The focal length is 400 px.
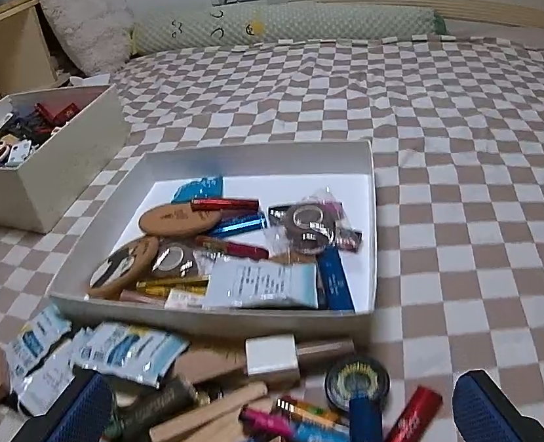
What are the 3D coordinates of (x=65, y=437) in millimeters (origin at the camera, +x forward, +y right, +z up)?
(77, -50, -50)

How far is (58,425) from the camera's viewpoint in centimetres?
7.6

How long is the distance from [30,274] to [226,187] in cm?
28.6

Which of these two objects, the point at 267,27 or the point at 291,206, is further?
the point at 267,27

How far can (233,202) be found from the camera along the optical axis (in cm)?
46.9

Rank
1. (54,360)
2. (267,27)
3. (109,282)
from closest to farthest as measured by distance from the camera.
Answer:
(54,360)
(109,282)
(267,27)

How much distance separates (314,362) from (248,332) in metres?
0.058

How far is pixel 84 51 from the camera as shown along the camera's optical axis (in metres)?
0.955

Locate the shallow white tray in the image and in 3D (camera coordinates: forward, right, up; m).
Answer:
(362,319), at (0.290, 0.067, -0.073)

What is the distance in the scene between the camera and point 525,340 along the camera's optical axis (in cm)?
28.8

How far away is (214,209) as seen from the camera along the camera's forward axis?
0.468m

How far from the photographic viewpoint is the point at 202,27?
1.073m

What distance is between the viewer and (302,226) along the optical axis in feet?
1.285

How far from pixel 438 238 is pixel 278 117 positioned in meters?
0.363

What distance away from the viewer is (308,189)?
506 millimetres

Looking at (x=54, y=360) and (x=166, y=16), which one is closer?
(x=54, y=360)

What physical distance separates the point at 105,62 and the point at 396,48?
2.542 feet

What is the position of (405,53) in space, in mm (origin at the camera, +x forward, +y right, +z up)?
(887, 318, 413)
